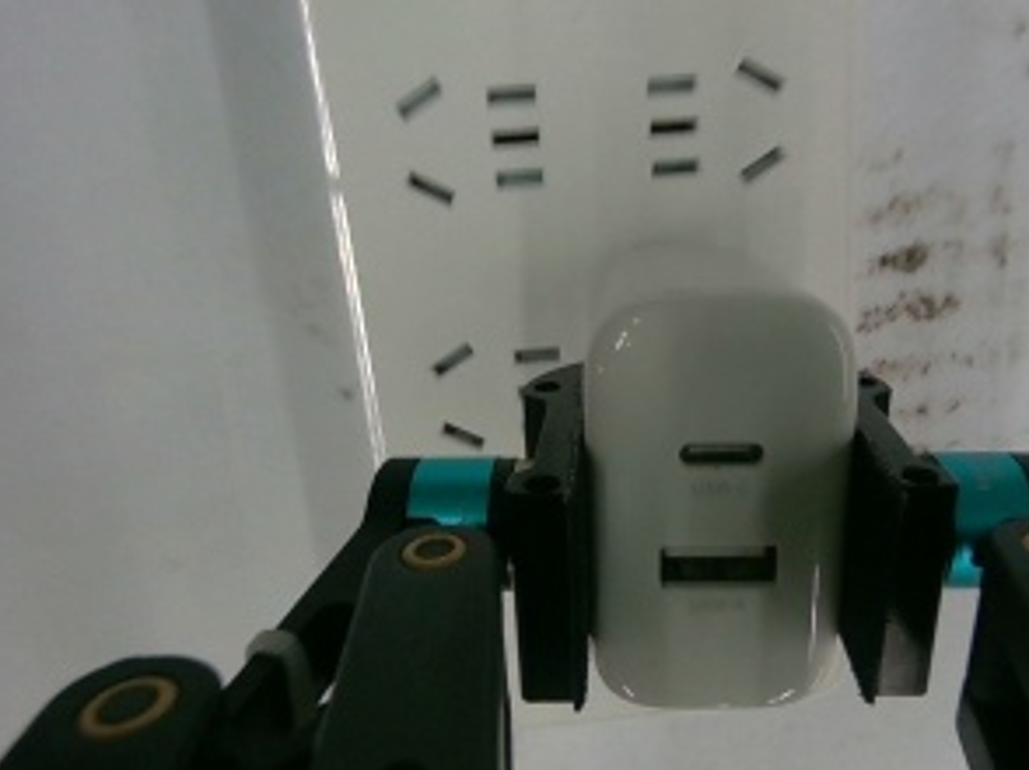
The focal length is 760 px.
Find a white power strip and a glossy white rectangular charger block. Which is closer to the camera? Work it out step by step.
White power strip: at (579, 134), depth ≈ 12.1 cm
Glossy white rectangular charger block: at (719, 488), depth ≈ 8.8 cm
Comparison: 8.8 < 12.1
Answer: glossy white rectangular charger block
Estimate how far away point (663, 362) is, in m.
0.084
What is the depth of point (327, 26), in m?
0.115
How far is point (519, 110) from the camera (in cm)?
12.0
